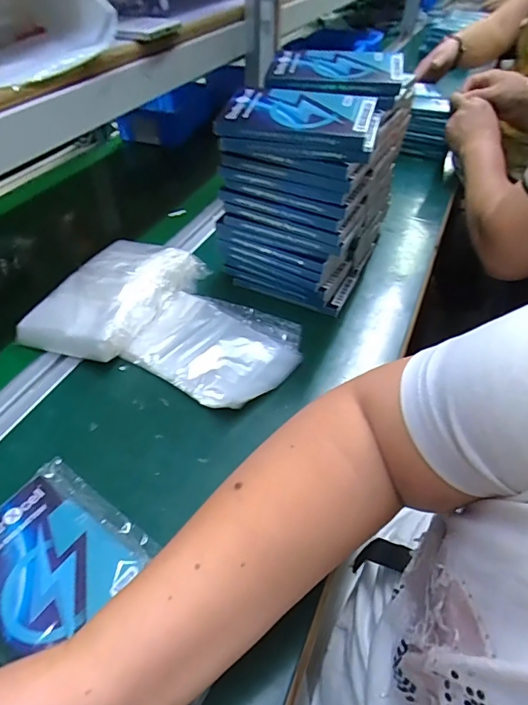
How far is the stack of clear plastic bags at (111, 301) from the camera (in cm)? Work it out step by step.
Edges: (16, 341), (205, 265)
Real size ≈ 22.6 cm
Size in the image = √((205 − 16)² + (341 − 265)²) = 204 px
Focal length ≈ 440 px
Distance from the camera = focal length × real size / size in the image = 440 × 22.6 / 204 = 48.7 cm
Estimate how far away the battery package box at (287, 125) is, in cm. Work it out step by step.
Edges: (222, 111), (379, 127)
Real size ≈ 14.3 cm
Size in the image = √((379 − 222)² + (127 − 111)²) = 158 px
Distance from the camera = focal length × real size / size in the image = 440 × 14.3 / 158 = 39.8 cm
